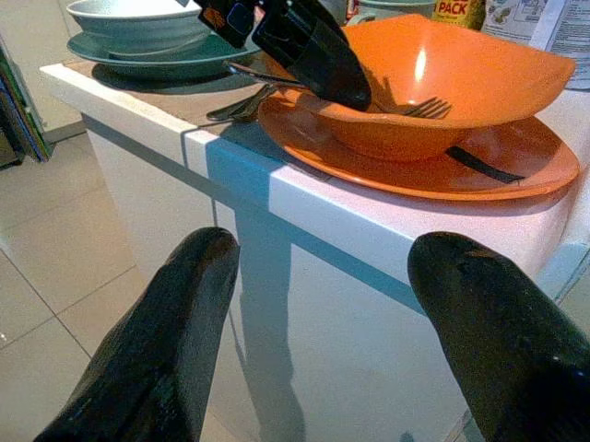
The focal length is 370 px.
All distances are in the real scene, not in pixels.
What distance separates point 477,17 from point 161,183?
1.342 ft

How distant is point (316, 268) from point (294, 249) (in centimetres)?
2.3

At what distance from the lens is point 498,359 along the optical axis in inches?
2.63

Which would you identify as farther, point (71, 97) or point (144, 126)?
point (71, 97)

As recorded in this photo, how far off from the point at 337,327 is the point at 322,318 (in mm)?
17

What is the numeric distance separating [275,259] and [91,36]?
0.289 metres

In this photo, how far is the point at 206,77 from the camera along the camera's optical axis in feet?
1.316

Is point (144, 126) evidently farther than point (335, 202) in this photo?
Yes

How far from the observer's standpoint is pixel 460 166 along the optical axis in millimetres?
235

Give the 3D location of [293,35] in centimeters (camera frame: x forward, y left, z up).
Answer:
(20.1, 0.1, 9.9)

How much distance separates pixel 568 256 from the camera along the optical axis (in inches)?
6.01

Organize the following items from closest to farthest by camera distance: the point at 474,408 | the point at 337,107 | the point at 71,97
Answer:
the point at 474,408 < the point at 337,107 < the point at 71,97

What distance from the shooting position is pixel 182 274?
74 millimetres

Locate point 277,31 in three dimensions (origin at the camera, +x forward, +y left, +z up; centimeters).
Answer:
(20.0, 1.0, 10.1)

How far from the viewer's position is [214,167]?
290 mm

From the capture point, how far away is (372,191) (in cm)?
22.8

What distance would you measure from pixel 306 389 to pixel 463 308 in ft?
1.238

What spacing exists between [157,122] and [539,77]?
0.290 metres

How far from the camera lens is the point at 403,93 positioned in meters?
0.307

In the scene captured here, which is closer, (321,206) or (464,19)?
(321,206)

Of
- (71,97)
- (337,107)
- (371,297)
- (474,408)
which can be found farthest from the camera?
(71,97)

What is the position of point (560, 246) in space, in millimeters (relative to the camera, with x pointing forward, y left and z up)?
(159, -114, -12)

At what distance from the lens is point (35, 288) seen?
109.2 centimetres
